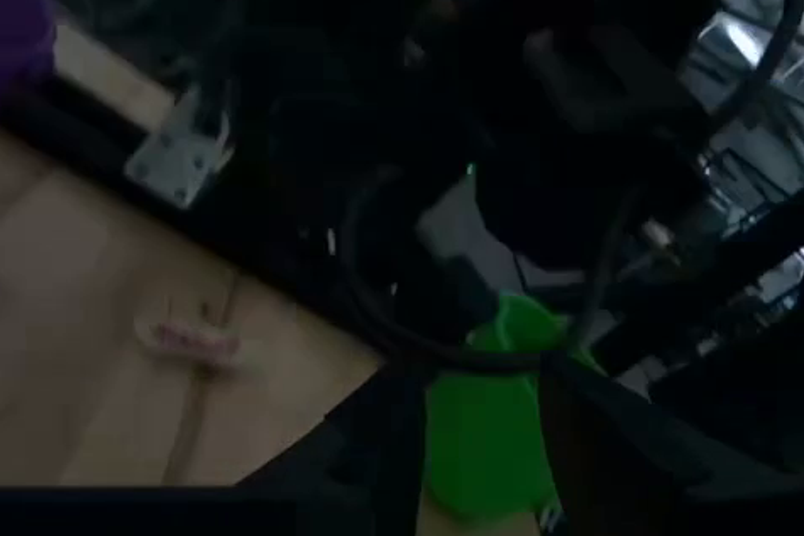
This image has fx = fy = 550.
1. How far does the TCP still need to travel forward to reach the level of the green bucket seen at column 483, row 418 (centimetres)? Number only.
22.6
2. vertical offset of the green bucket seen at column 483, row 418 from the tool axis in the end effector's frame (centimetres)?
down 16.3
